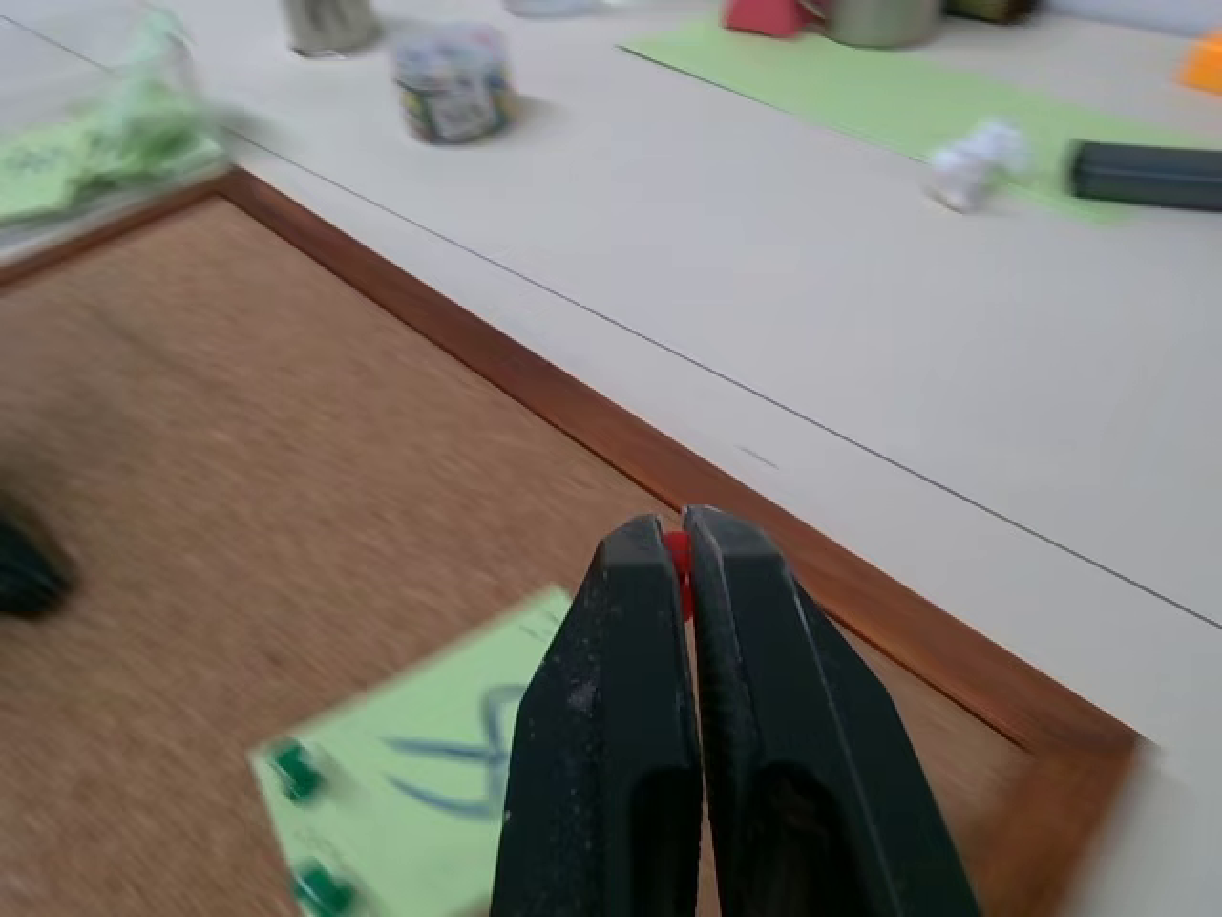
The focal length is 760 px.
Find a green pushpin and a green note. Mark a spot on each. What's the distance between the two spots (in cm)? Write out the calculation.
Green pushpin: at (294, 765), depth ≈ 15.4 cm
Green note: at (401, 822), depth ≈ 14.9 cm
Offset across the image ≈ 2.5 cm
Depth offset = 15.4 - 14.9 = 0.5 cm
Total distance = √(offset across the image² + depth offset²) = √(2.5² + 0.5²) = 2.5 cm
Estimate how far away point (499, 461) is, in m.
0.21
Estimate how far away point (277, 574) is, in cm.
19.0
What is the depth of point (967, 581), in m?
0.20
